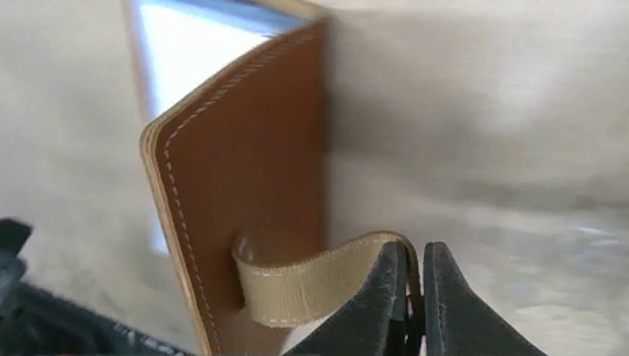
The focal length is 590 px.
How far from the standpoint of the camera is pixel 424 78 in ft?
0.522

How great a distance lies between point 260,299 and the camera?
0.495 ft

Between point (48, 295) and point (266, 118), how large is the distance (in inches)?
15.33

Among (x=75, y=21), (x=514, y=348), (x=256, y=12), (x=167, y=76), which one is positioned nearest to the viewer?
(x=514, y=348)

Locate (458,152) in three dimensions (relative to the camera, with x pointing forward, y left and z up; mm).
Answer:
(163, -41, 7)

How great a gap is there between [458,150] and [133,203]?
0.660 feet

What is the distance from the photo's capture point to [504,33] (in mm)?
137

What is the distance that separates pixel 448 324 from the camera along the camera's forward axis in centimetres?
8.8

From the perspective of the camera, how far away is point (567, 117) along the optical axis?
0.135 metres

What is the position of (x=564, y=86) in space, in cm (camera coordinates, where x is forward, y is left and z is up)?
(13.2, -5.9, 2.2)

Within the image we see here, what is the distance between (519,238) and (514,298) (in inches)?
0.90

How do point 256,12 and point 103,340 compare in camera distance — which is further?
point 103,340

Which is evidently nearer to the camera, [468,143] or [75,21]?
[468,143]

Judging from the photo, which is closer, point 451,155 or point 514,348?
point 514,348

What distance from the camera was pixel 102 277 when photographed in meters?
0.397

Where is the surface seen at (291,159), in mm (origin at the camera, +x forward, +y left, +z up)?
(179, 6, 5)

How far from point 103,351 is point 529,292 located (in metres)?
0.356

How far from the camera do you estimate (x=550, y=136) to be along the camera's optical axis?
5.53 inches

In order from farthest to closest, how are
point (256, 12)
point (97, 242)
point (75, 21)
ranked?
1. point (97, 242)
2. point (75, 21)
3. point (256, 12)

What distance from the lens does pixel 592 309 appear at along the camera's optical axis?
0.154 m

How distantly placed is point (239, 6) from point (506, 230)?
10.8 cm

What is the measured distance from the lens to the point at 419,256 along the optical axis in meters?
0.191
